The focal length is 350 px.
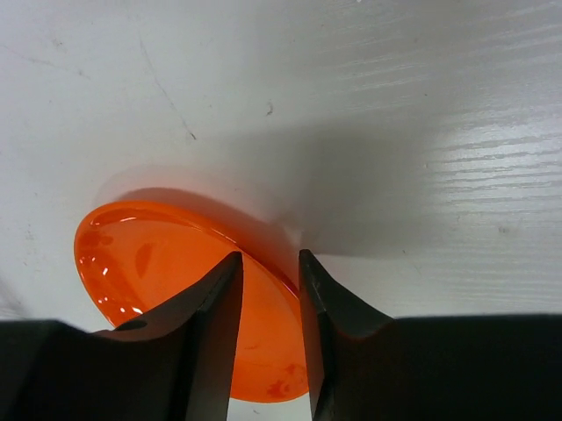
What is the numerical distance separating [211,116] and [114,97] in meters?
0.045

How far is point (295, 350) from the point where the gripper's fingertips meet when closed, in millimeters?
74

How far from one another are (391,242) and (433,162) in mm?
37

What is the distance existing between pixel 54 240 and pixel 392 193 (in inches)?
8.62

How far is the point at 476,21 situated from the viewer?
87 mm

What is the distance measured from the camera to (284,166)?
5.21 inches

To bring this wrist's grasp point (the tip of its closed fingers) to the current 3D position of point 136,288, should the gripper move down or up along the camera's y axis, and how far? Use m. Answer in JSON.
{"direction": "down", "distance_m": 0.026}

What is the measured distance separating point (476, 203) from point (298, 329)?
0.356 ft

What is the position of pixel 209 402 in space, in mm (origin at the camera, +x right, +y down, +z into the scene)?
(-17, 45, 82)

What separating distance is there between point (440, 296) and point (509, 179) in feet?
0.188

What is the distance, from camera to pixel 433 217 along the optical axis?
0.403 feet

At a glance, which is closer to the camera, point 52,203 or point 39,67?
point 39,67

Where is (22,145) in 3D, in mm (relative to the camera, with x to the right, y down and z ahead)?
(-138, -36, 182)

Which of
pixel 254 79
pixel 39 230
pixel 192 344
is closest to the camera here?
pixel 192 344

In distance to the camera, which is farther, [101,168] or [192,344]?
[101,168]

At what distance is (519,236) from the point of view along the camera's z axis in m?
0.116

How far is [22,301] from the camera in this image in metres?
0.314

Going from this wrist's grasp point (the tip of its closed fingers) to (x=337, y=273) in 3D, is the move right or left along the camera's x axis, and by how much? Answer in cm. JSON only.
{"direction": "right", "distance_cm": 3.0}

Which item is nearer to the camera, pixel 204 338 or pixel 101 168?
pixel 204 338

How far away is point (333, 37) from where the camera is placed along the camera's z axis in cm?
10.1

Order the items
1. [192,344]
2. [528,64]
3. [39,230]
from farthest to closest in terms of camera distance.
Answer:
[39,230]
[528,64]
[192,344]

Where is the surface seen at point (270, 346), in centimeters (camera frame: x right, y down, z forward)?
(-0.7, 7.8, 20.0)

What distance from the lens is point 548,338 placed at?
32 millimetres

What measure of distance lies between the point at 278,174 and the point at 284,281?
55mm

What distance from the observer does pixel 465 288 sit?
0.445ft

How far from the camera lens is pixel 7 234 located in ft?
0.813

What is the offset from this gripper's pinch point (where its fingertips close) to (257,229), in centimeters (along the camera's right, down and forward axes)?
(-0.6, -1.2, 0.7)
